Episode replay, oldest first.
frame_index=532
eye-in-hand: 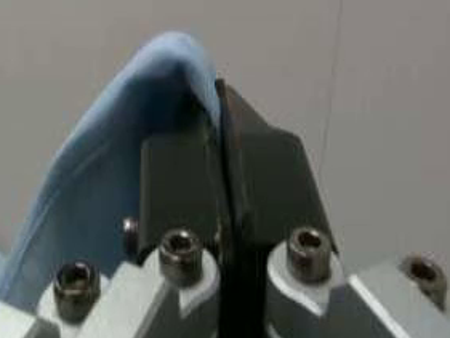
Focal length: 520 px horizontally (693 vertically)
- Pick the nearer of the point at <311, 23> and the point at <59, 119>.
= point at <311, 23>
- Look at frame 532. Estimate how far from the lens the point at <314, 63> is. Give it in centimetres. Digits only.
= 67.3
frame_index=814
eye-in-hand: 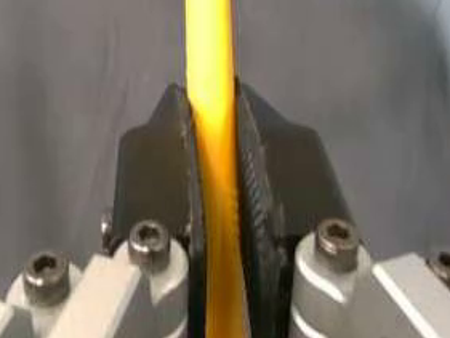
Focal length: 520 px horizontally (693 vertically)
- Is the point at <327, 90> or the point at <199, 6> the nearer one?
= point at <199, 6>
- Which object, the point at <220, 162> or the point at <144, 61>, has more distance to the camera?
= point at <144, 61>
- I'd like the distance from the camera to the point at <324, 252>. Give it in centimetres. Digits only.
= 9.0
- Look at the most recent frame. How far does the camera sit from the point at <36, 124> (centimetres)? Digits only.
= 24.0
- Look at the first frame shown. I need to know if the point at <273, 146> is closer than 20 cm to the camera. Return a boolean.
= true
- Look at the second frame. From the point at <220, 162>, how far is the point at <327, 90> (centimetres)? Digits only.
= 16.1
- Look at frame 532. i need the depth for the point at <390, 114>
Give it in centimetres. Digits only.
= 62.9
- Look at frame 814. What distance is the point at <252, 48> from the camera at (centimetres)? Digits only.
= 27.7
